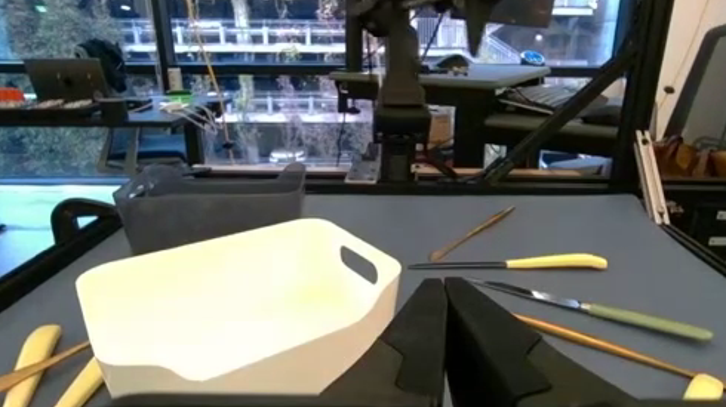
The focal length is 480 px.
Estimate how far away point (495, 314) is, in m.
0.084
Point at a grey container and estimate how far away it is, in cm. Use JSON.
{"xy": [181, 209], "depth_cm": 50.3}
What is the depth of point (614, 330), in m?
0.421
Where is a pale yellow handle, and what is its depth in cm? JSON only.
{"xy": [37, 350], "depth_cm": 36.3}
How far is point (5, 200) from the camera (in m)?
3.289
